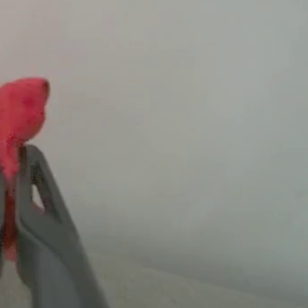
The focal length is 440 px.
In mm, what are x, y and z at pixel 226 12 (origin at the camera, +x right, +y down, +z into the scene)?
(45, -91, 306)

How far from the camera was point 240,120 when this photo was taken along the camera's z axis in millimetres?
363

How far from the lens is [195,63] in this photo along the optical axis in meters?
0.329

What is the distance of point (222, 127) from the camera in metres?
0.370

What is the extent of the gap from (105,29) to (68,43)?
0.029 meters

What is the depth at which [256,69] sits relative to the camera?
0.332 metres

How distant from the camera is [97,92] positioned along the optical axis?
344 mm

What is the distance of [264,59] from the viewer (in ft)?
1.073

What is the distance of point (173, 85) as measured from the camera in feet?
1.117

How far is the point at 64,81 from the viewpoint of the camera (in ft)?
1.097

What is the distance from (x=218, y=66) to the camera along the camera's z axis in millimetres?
330

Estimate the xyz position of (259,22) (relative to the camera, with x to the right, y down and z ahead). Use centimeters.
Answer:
(6.5, -8.5, 31.1)

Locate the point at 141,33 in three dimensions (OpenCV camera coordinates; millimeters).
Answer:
(-9, -84, 313)

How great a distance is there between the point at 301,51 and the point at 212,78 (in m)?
0.056
